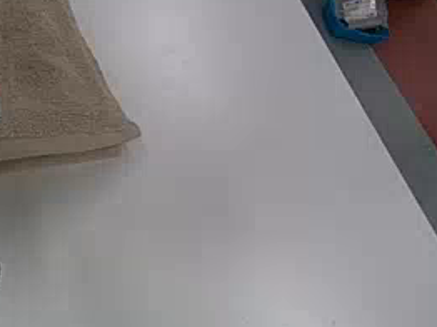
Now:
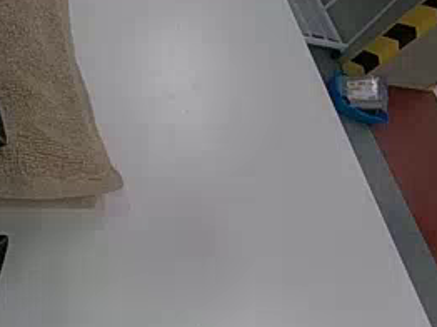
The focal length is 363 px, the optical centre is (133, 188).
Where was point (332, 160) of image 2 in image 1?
[325, 85]
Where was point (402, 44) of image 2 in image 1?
out of view
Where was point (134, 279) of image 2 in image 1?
[164, 211]
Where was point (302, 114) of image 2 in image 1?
[292, 46]
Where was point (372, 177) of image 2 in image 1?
[378, 98]
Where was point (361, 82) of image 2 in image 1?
[357, 1]
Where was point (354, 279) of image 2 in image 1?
[353, 186]
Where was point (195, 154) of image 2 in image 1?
[199, 98]
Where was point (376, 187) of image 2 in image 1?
[383, 107]
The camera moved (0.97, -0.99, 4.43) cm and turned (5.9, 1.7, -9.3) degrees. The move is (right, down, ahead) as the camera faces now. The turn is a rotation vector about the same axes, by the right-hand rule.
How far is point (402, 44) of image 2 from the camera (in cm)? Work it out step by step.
In image 1: out of view, so can't triangulate
Estimated depth: about 178.6 cm
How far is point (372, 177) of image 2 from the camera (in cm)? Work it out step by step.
In image 1: (378, 98)
Lens distortion: small
Corrected for the turn = (378, 98) rotated by (-5.9, -1.7, 9.3) degrees = (367, 176)
Parallax in x = 367 - 372 = -5 px, too small to triangulate
Estimated depth: about 174.7 cm
